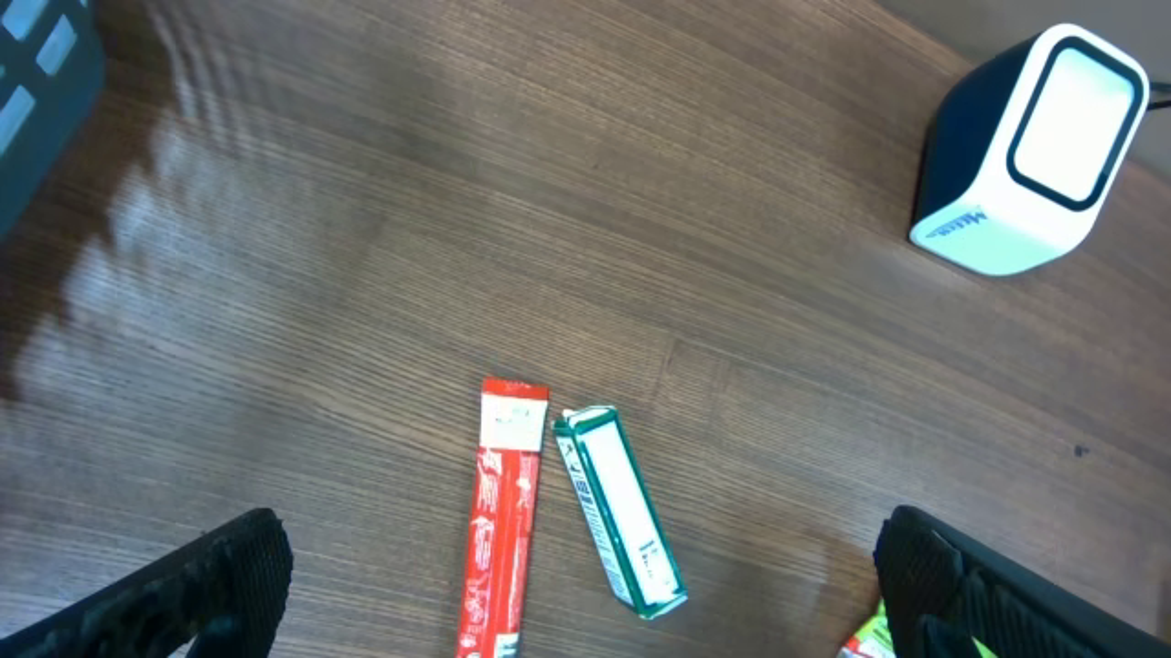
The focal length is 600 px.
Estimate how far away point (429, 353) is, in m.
0.288
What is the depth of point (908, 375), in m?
0.368
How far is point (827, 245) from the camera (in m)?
0.365
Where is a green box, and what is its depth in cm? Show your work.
Position in the image: (635, 554)
Opposite edges: (579, 411), (660, 615)
Apparent size = sqrt((660 - 579)^2 + (615 - 411)^2) = 219 px
Physical size ≈ 9.9 cm
Distance from the camera = focal length * physical size / apparent size = 600 * 9.9 / 219 = 27.1 cm
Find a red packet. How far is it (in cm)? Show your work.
Position in the image: (515, 403)
Opposite edges: (471, 517), (531, 523)
Apparent size = sqrt((531 - 471)^2 + (523 - 517)^2) = 60 px
Physical size ≈ 2.8 cm
Distance from the camera = focal length * physical size / apparent size = 600 * 2.8 / 60 = 28.0 cm
